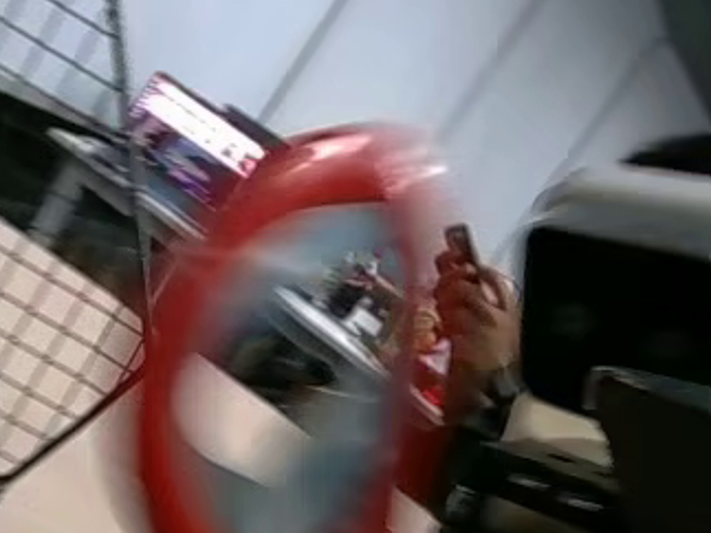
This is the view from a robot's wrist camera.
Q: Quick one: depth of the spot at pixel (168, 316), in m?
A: 0.063 metres from the camera.
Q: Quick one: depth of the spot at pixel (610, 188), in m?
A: 0.162 metres from the camera.
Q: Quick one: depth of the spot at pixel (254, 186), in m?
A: 0.070 metres from the camera.
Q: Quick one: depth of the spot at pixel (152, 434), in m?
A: 0.061 metres from the camera.
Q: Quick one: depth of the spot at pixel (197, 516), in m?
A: 0.067 metres from the camera.
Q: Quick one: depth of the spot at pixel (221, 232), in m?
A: 0.067 metres from the camera.
